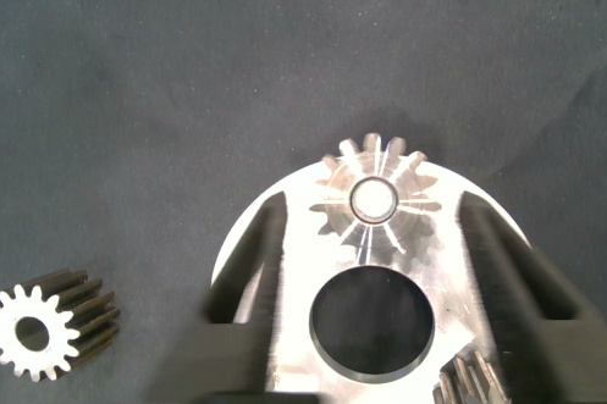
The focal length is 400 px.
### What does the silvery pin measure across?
Approx. 1.4 cm.

